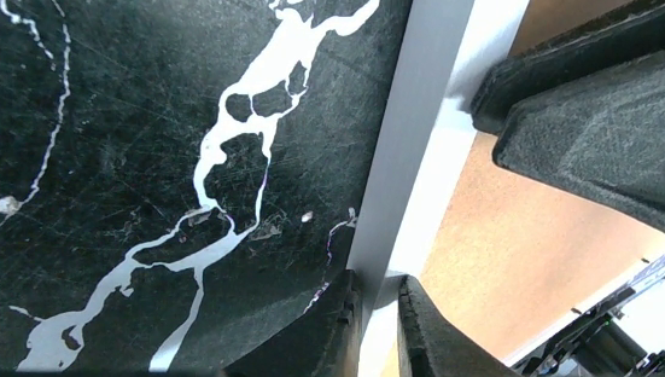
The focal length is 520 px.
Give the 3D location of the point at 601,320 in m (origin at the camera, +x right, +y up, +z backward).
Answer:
(0.296, -0.145, -0.539)

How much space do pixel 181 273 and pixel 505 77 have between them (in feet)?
0.255

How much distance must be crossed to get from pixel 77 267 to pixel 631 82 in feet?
0.326

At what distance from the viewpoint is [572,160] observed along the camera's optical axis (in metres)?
0.087

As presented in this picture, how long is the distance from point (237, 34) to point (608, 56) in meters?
0.069

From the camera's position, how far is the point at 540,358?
0.508 meters

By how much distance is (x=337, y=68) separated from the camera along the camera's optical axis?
0.330 feet

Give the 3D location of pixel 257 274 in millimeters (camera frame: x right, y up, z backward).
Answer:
(-18, -21, -130)

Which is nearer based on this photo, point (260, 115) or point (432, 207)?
point (260, 115)

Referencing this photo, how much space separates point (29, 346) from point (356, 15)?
8.6 centimetres

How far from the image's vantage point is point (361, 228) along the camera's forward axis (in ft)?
0.454

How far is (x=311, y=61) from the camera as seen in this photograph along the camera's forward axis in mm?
96

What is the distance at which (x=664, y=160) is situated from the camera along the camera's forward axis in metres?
0.088

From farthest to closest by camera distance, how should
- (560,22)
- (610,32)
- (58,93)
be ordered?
(560,22) → (610,32) → (58,93)

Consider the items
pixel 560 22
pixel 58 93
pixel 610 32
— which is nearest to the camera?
pixel 58 93

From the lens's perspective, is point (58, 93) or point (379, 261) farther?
point (379, 261)

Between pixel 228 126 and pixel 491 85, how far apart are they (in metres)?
0.051

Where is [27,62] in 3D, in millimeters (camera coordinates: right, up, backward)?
(-38, 16, -70)

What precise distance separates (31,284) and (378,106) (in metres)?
0.073

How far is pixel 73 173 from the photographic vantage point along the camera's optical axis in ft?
0.276

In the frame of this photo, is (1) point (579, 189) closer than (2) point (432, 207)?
Yes

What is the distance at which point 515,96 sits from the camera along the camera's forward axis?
0.102m

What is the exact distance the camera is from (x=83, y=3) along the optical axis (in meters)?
0.070
